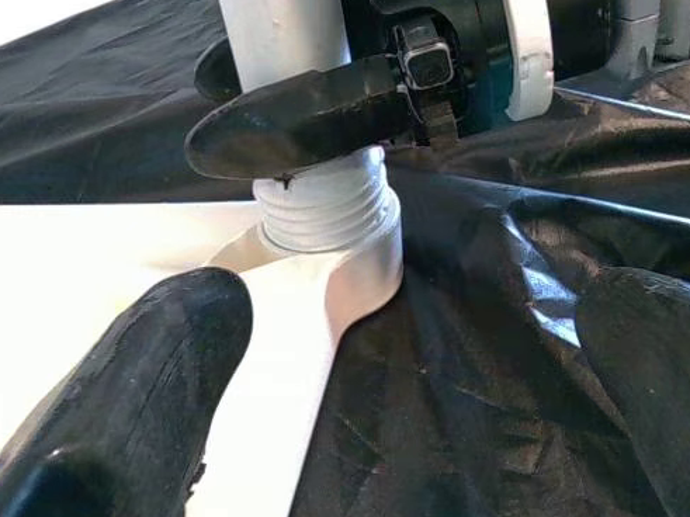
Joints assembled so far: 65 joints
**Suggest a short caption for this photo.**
Robot gripper at a white threaded joint

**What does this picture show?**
Black gripper fingers surround a white threaded piece seated in a ring-ended white part, with dark, shiny, wrinkled sheeting below.

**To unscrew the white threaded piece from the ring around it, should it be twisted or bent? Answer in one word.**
Twisted

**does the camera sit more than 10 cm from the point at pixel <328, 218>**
Yes

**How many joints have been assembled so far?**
65 joints

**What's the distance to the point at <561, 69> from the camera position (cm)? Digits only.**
15.5

